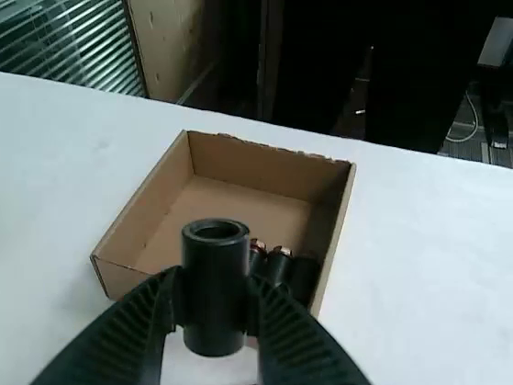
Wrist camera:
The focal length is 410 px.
Judging from the image, the sleeve at (215, 266) is about 1.8 inches long.
The width of the sleeve at (215, 266) is 0.8 inches.
Along the camera's viewing axis, the sleeve at (215, 266) is 4.8 inches out.
